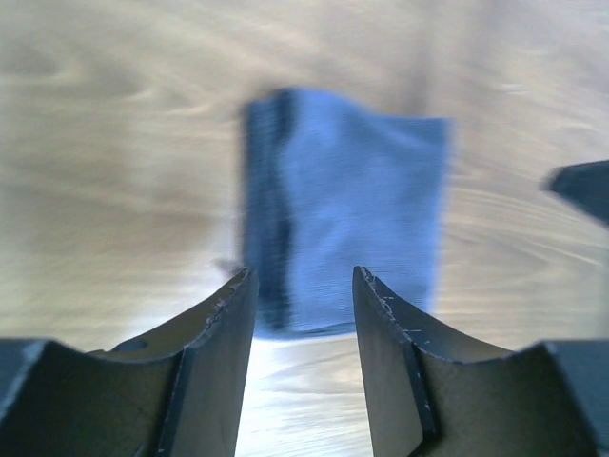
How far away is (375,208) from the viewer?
0.252 meters

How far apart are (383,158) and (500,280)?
189 mm

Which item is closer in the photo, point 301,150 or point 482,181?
point 301,150

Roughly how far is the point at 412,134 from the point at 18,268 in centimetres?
23.8

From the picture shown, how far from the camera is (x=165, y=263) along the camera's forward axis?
199 mm

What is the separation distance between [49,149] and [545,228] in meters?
0.422

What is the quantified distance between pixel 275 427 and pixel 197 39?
23.8 centimetres

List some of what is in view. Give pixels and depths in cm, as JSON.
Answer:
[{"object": "navy towel", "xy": [347, 205], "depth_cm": 24.4}]

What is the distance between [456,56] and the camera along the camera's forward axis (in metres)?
0.295

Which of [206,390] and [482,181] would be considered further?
[482,181]

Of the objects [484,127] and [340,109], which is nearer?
[340,109]

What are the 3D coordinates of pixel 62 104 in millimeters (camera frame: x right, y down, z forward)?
(-114, -59, 171)

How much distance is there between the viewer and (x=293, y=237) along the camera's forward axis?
0.223 meters

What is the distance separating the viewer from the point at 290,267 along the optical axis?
225mm

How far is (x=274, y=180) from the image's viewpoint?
215mm

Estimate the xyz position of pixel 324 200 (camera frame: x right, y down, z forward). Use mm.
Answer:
(10, -20, 236)

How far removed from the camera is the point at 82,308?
0.181 meters

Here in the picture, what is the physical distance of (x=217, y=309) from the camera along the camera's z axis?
0.320 feet
